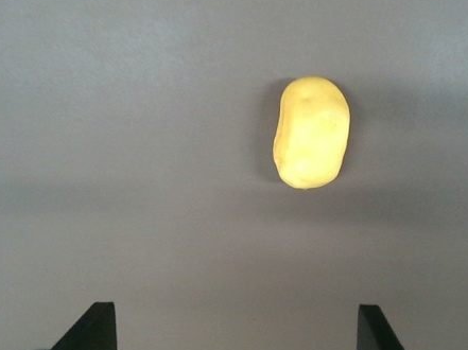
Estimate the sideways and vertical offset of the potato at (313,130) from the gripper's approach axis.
Move the gripper 48 mm to the right and 83 mm up.
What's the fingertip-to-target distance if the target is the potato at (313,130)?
I'd put it at 183 mm.
